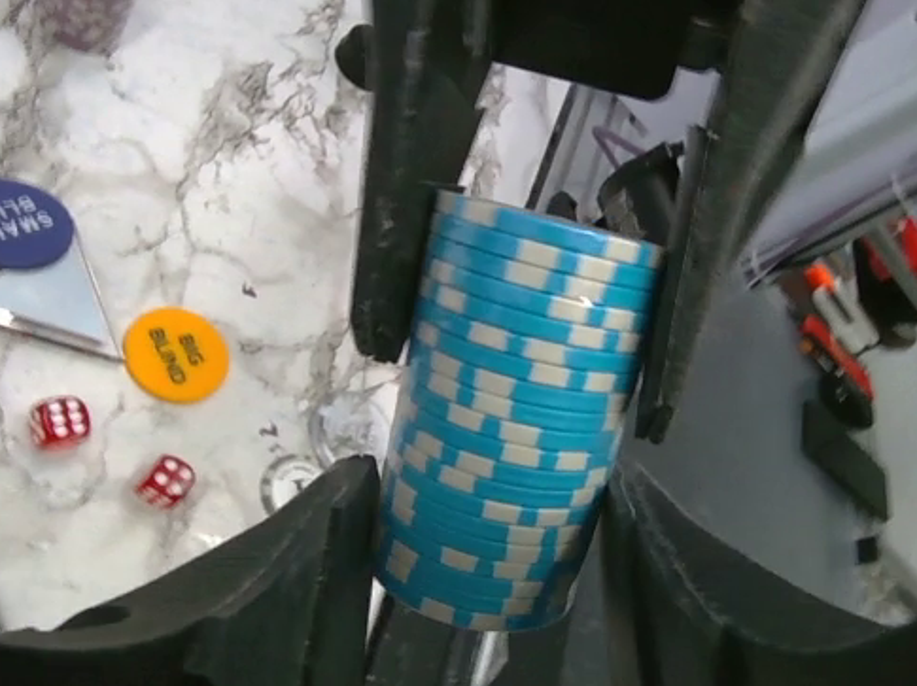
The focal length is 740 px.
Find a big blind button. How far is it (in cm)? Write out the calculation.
Position in the image: (173, 352)
Endpoints: (123, 356), (227, 356)
Apparent span = 227 − 123 = 104 px
Physical span ≈ 4.7 cm
Depth = focal length × physical span ÷ apparent span = 740 × 4.7 ÷ 104 = 33.4 cm
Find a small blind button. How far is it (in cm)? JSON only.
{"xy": [6, 223], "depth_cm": 31.7}
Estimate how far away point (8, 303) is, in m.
0.311
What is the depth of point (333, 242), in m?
0.453
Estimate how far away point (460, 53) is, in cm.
11.5
